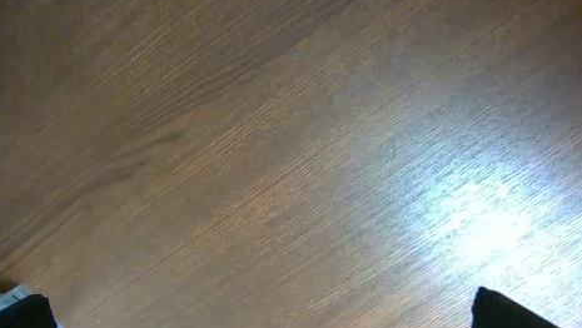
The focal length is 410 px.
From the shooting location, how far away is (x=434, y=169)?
0.340 metres

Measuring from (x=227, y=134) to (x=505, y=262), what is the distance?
0.850 feet

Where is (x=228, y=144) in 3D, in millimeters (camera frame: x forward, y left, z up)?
(320, 50, 15)

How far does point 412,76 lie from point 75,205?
0.946 feet

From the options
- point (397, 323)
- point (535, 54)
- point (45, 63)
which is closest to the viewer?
point (45, 63)

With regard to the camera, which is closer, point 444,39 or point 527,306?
point 444,39

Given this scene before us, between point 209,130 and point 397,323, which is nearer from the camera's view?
point 209,130

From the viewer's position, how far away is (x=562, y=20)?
1.060 feet

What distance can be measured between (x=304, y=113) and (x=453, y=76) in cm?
11.6

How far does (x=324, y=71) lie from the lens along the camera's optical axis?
0.315 m

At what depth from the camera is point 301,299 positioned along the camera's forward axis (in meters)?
0.356

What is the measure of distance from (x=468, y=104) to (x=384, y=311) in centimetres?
18.7

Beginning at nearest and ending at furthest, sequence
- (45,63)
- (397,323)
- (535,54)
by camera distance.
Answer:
(45,63)
(535,54)
(397,323)

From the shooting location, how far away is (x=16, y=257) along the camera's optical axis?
0.324 meters

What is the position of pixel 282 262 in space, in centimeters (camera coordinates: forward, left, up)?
(34.6, 0.8, -8.4)

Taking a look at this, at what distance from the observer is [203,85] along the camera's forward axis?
30.8 centimetres

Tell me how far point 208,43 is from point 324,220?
169mm

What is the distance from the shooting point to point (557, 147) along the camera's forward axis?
1.131 feet

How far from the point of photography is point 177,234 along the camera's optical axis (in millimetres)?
333

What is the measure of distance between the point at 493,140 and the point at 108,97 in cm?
30.5

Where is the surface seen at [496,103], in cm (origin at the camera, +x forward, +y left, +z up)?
(33.2, -15.8, 4.7)

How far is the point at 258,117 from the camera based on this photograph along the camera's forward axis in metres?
0.317

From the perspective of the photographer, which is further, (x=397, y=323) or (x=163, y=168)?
(x=397, y=323)
